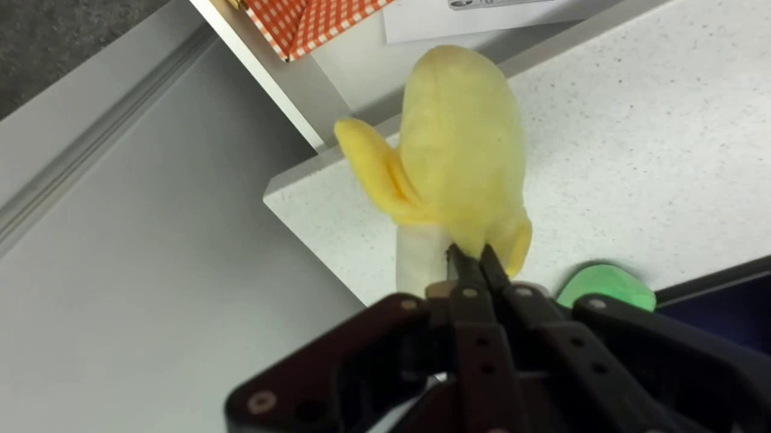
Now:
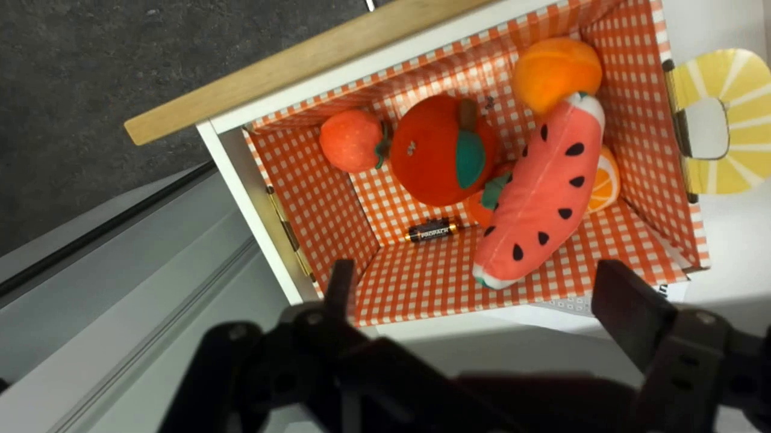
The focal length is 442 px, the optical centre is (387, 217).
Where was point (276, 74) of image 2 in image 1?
out of view
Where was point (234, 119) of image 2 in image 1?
out of view
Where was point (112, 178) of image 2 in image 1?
hidden
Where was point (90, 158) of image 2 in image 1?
[21, 75]
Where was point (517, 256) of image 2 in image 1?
out of view
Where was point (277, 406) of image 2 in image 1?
on the gripper
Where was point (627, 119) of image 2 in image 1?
out of view
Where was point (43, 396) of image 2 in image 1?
out of view
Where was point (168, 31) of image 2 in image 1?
out of view
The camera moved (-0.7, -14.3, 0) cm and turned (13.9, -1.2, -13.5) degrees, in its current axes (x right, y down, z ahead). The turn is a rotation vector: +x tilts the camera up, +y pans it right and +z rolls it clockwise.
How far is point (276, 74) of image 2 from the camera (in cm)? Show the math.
Match in image 1: out of view, so can't triangulate
Depth by eye ≈ 26.1 cm
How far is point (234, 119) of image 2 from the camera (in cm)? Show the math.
Match in image 1: out of view, so can't triangulate
Depth by eye ≈ 31.1 cm
